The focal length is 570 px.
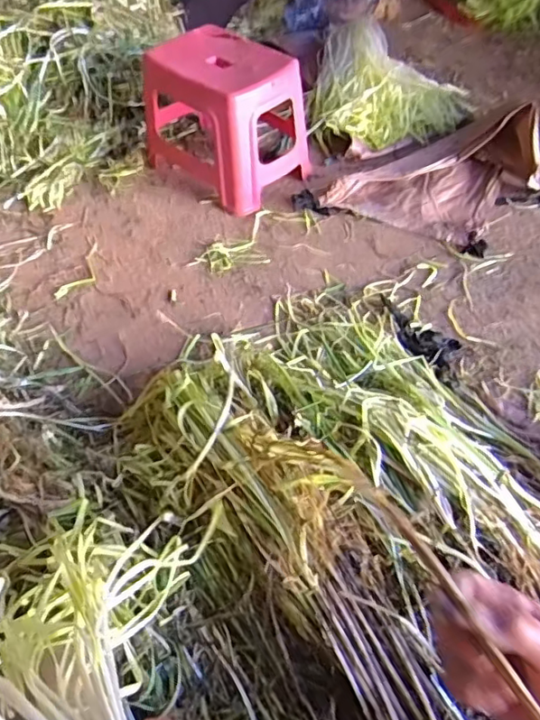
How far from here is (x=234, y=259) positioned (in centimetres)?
117.8

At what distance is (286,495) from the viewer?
2.268ft

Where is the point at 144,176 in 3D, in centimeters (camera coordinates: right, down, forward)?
(-29.8, -43.5, 135.0)

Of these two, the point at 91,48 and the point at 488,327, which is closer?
the point at 488,327

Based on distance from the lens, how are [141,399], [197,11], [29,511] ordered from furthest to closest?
[197,11] > [141,399] > [29,511]

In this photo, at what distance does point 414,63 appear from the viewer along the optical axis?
1.62 m

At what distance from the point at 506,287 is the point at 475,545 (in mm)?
639

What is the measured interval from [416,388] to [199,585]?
1.443 ft

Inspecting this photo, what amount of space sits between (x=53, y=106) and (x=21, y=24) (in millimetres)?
187

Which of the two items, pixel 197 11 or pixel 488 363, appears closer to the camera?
pixel 488 363

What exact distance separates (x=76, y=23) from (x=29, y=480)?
1.12 m

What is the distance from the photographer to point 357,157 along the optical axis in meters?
1.35

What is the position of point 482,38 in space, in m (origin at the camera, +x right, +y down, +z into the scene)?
(0.639, -0.967, 1.713)

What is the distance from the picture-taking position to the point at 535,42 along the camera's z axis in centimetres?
169.2

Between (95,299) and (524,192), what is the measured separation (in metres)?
0.96

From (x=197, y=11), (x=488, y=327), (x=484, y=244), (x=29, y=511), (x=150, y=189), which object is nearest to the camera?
(x=29, y=511)

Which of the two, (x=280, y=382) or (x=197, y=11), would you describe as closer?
(x=280, y=382)

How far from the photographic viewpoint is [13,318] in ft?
3.52

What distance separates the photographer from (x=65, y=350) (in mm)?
1029

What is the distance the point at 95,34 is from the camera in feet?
4.46

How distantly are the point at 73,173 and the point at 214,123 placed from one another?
1.323ft

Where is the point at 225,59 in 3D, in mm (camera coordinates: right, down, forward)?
(-93, -628, 1189)

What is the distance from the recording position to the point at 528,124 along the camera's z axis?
1.20 meters
